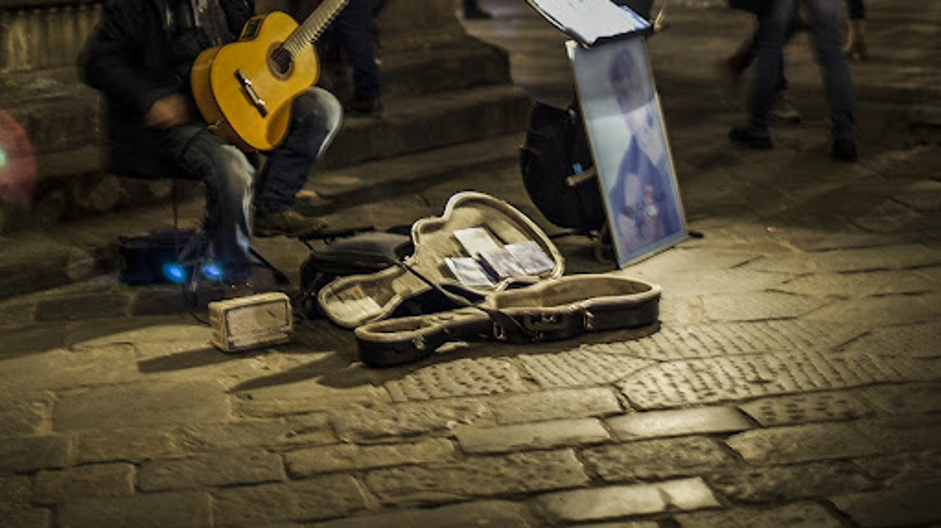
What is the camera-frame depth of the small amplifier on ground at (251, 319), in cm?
573.0
